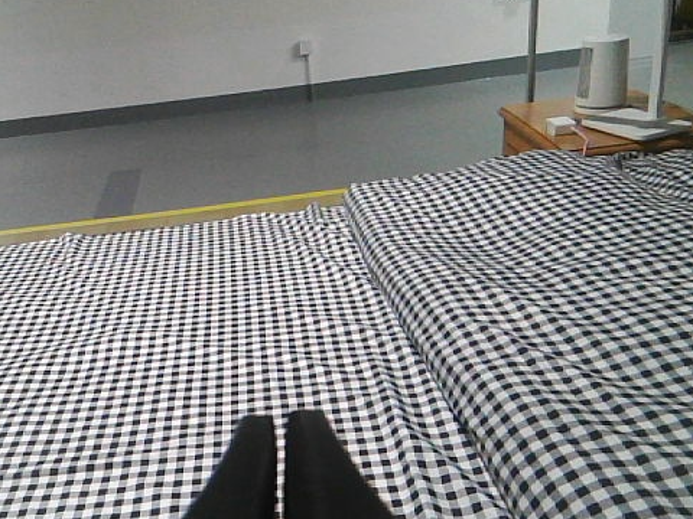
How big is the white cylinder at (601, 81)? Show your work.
Physical size ≈ 18.2 cm
Endpoints: (600, 109), (604, 36)
Size in pixels = sqrt((604 - 600)^2 + (109 - 36)^2) = 73 px
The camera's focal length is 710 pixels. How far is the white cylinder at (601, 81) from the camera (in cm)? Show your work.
Distance = focal length * physical size / size in pixels = 710 * 18.2 / 73 = 177.0 cm
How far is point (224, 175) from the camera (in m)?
3.51
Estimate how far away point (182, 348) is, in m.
1.03
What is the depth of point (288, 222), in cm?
145.2
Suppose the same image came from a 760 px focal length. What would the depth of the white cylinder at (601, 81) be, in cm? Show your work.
Distance = focal length * physical size / size in pixels = 760 * 18.2 / 73 = 189.5 cm
